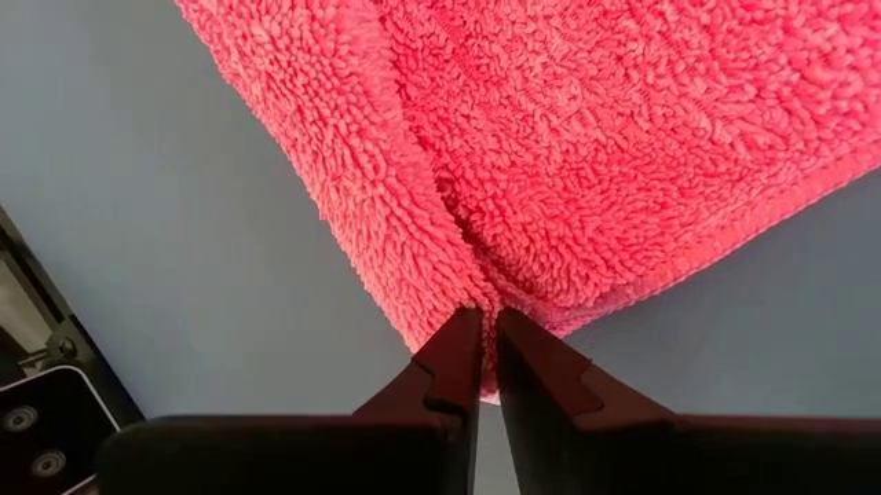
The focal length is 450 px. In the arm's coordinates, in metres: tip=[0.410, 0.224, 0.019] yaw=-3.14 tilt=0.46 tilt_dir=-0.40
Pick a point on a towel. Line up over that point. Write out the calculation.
Towel: at (545, 149)
Spot straight below the gripper: (497, 313)
Gap right in the picture ≈ 0.011 m
Gap up in the picture ≈ 0.042 m
Picture right, in the arm's axes = (cos(yaw), sin(yaw)) = (cos(-3.14), sin(-3.14)) = (-1.000, -0.002)
Picture up, in the arm's axes = (-sin(yaw), cos(yaw)) = (0.002, -1.000)
Move = gap right · picture right + gap up · picture up = 0.011 · (-1.000, -0.002) + 0.042 · (0.002, -1.000) = (-0.011, -0.042) m
New position = tip + move = (0.410, 0.224) + (-0.011, -0.042) = (0.399, 0.182) m
Distance to move = √((-0.011)² + (-0.042)²) = 0.043 m
Lined up already (within 0.02 m)? 0.043 ≥ 0.02, so no
